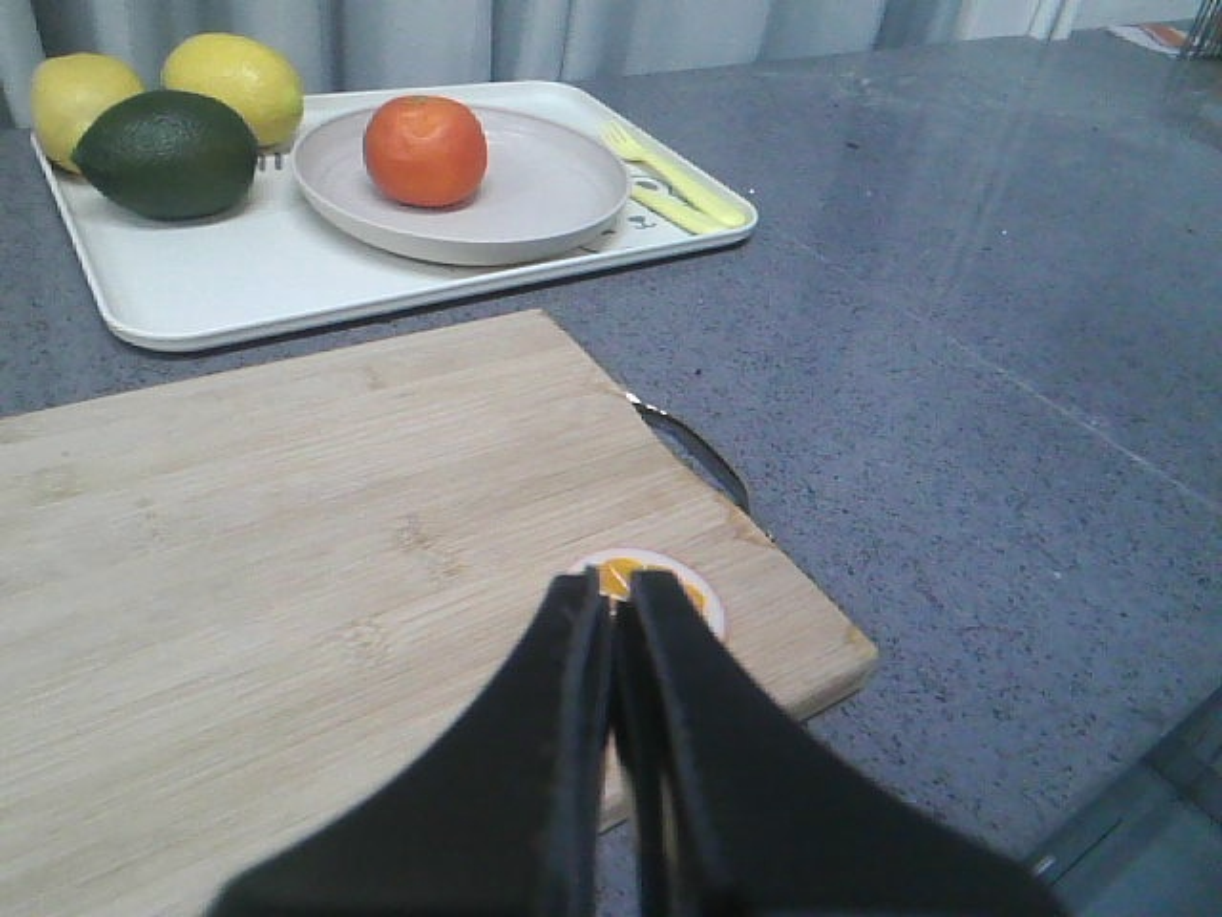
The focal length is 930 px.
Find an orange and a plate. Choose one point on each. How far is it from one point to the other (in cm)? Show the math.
Orange: at (426, 144), depth ~ 52.3 cm
Plate: at (554, 190), depth ~ 61.5 cm
Difference across the image ~ 6.6 cm
Depth difference = 61.5 - 52.3 = 9.2 cm
Distance = sqrt(difference across the image**2 + depth difference**2) = sqrt(6.6**2 + 9.2**2) = 11.3 cm
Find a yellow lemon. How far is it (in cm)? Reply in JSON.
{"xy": [239, 71], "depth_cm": 55.2}
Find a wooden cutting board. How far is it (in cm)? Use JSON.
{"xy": [270, 568], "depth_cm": 31.5}
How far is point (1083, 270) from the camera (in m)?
0.623
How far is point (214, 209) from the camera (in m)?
0.512
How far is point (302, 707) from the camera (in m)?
0.275
